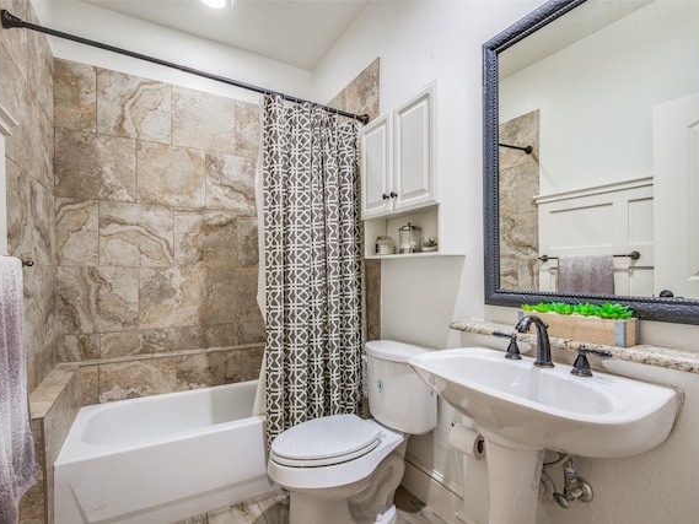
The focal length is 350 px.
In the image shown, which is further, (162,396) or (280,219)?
(162,396)

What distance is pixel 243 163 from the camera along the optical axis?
258cm

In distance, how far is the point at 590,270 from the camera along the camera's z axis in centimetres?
109

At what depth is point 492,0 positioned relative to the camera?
138cm

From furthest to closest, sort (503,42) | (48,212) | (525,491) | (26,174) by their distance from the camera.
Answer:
(48,212), (26,174), (503,42), (525,491)

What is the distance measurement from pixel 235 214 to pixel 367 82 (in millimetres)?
1289

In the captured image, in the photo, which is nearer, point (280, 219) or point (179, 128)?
point (280, 219)

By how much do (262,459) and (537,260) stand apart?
1650 mm

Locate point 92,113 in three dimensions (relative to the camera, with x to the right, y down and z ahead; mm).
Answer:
(-1568, -910, 2149)

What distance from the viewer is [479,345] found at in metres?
1.40

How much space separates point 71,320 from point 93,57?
1.61 meters

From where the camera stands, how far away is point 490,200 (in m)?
1.38

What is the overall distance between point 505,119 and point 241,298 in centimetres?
203

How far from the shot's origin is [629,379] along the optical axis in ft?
3.04

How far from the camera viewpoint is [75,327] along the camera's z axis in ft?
6.90

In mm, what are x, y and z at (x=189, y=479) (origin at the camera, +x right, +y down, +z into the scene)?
(-759, 1036, 1666)

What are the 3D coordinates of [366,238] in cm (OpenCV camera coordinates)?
(10, -13, 193)

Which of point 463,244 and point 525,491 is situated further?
point 463,244

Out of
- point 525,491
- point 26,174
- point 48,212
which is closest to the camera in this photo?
point 525,491

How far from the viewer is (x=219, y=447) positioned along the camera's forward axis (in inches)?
68.0

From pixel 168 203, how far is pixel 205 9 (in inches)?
48.5

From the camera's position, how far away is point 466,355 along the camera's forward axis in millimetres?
1246

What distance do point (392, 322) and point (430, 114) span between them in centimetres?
110
